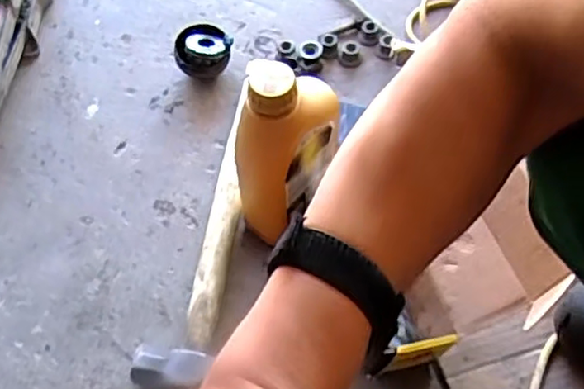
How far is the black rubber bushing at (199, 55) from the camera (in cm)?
82.2
